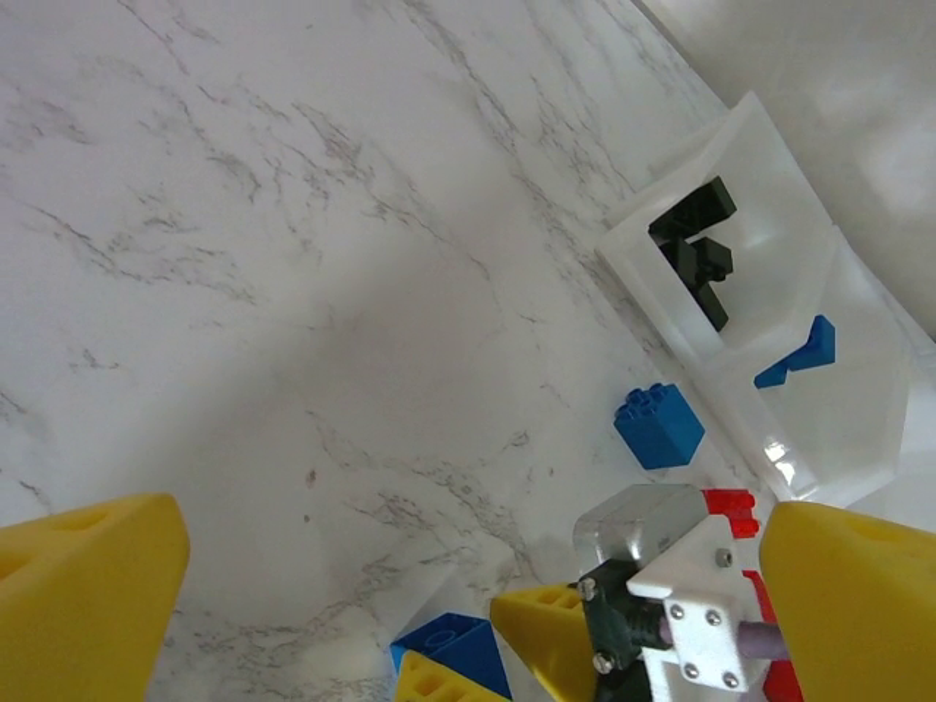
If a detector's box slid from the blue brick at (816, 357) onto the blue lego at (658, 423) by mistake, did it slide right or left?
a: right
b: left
b
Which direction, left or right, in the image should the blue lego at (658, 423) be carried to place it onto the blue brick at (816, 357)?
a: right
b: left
a
